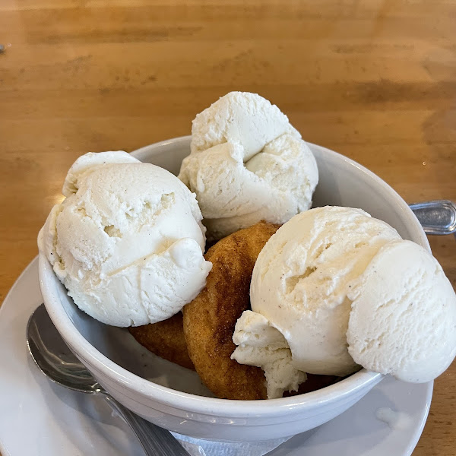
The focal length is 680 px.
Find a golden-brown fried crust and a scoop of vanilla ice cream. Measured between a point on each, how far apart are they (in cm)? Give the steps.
Golden-brown fried crust: at (224, 315), depth ≈ 27.6 cm
Scoop of vanilla ice cream: at (126, 240), depth ≈ 27.1 cm
Gap across the image ≈ 4.9 cm
Depth gap = 27.6 − 27.1 = 0.5 cm
Total distance = √(gap across the image² + depth gap²) = √(4.9² + 0.5²) = 4.9 cm
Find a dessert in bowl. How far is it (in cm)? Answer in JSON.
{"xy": [245, 280], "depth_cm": 28.5}
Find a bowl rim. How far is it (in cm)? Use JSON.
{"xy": [203, 400], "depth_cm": 23.4}
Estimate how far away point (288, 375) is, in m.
0.264
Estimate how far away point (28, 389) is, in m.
0.287
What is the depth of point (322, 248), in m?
0.260
